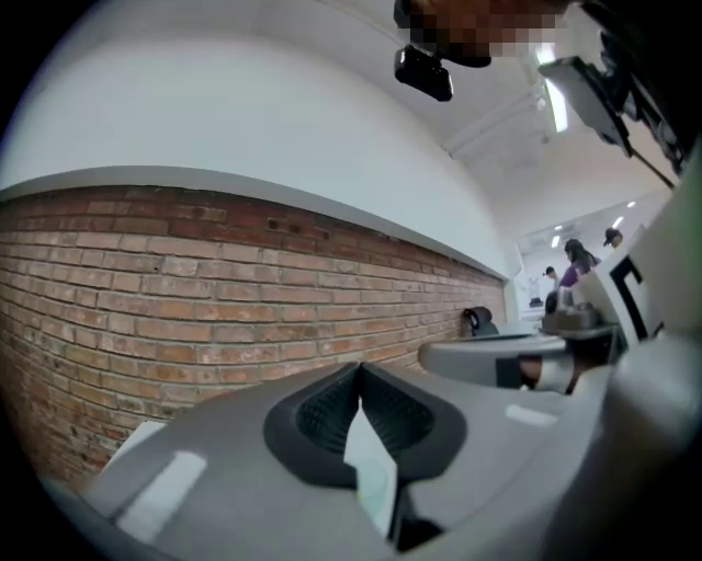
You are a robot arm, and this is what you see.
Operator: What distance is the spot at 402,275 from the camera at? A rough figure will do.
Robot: I'd estimate 77cm.
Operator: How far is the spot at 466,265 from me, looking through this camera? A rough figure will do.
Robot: I'd say 127cm.
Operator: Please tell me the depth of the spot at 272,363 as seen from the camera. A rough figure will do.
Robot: 41cm from the camera.
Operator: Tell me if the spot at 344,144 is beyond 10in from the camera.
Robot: Yep
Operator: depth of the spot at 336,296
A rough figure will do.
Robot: Depth: 57cm.
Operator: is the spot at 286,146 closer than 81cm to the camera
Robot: Yep
